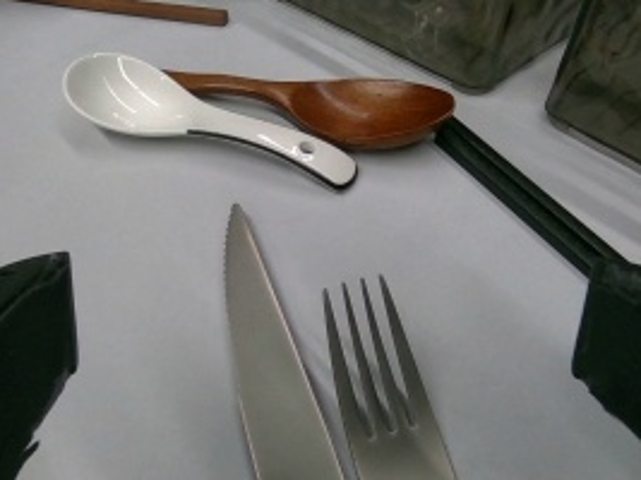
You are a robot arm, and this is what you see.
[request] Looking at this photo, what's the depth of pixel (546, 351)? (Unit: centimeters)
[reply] ~15.4 centimeters.
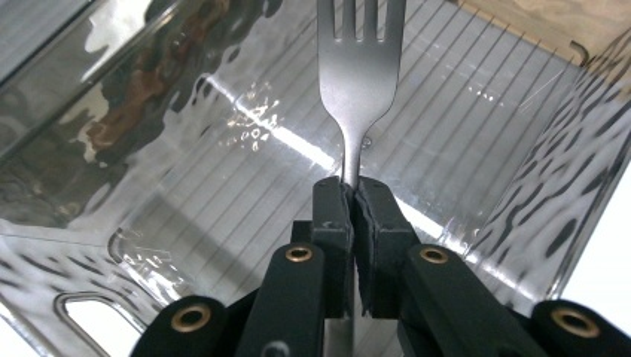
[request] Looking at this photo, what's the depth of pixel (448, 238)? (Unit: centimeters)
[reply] ~16.3 centimeters.
